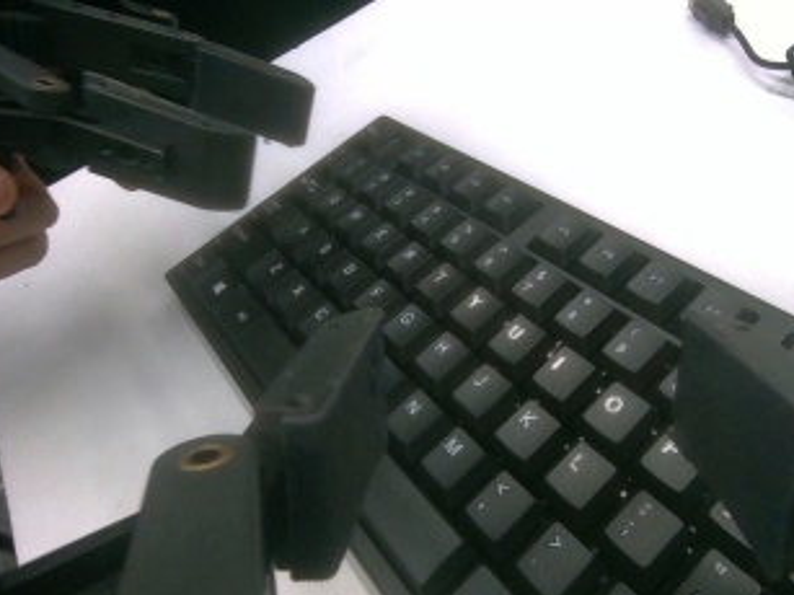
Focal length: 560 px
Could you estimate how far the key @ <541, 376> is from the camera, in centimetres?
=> 15.9cm.
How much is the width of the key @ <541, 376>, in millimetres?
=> 13mm.
